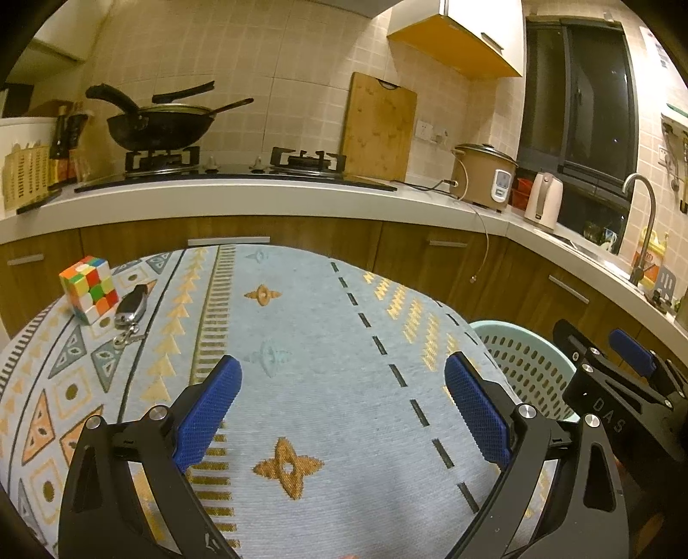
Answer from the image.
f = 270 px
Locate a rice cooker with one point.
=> (484, 176)
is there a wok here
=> Yes.
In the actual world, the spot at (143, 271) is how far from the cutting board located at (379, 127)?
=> ~100.0 cm.
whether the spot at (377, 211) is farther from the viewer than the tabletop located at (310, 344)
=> Yes.
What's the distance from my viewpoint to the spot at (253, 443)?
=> ~14.5 cm.
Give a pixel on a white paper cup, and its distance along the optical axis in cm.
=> I can't see the white paper cup here.
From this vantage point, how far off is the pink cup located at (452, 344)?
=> I can't see the pink cup here.
